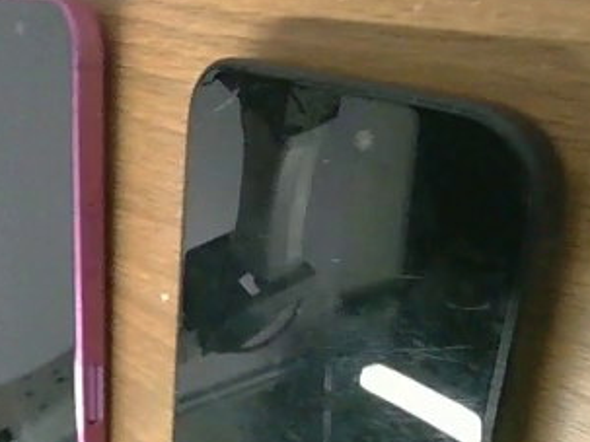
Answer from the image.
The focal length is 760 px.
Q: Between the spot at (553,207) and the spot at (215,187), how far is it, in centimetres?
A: Around 6.2 centimetres.
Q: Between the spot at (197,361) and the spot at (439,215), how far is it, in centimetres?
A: Around 6.6 centimetres.
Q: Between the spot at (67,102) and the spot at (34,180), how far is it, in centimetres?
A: Around 2.9 centimetres.
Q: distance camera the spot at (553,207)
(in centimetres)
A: The camera is 9.7 centimetres from the spot at (553,207).
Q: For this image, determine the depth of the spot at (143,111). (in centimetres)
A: The depth is 16.9 centimetres.
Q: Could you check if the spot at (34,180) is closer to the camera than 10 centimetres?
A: No.
